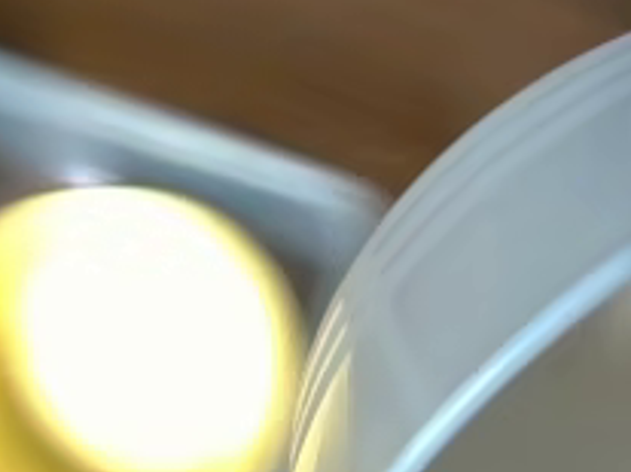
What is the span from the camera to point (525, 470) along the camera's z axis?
0.141 metres

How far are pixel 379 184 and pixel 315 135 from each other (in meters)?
0.031

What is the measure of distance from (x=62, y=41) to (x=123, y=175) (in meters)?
0.061

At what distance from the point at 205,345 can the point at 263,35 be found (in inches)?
5.39

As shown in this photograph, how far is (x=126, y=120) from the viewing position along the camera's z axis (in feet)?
1.267

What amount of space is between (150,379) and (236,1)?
15.7cm

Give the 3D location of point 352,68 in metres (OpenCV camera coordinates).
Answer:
(0.014, -0.066, 0.390)

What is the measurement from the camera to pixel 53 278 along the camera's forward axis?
1.064ft

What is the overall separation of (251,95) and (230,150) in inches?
0.93

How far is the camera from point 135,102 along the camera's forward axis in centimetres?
38.8

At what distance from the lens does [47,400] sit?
34.2 centimetres

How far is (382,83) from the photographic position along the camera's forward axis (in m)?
0.389

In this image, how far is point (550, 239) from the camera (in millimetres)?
76

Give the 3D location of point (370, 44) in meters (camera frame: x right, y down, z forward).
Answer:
(0.021, -0.076, 0.392)

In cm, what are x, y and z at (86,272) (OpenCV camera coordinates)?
(-7.5, 1.2, 32.3)

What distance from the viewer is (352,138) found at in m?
0.385

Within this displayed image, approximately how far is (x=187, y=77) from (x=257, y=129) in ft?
0.115

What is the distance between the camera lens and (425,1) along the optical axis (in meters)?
0.395
